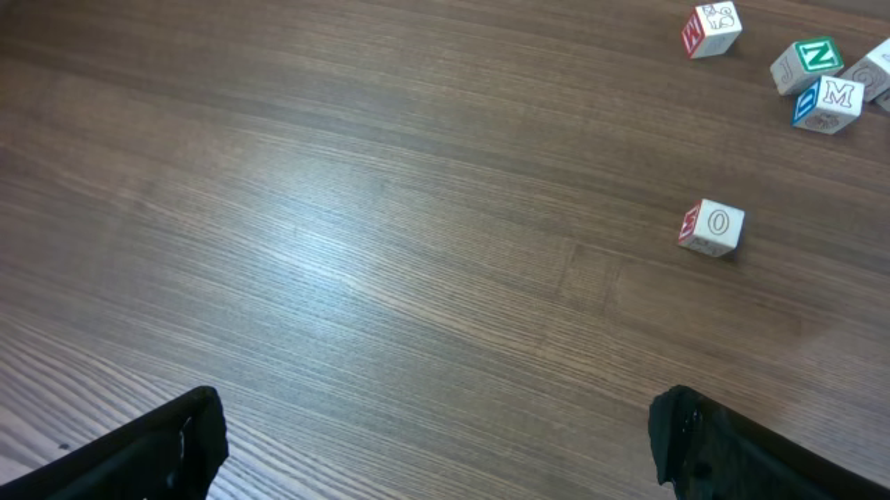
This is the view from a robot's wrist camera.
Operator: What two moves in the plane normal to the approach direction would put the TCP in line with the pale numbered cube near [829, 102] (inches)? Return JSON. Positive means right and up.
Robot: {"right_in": 11.9, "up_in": 0.9}
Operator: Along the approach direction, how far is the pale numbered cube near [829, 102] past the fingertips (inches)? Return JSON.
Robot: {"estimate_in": 11.8}
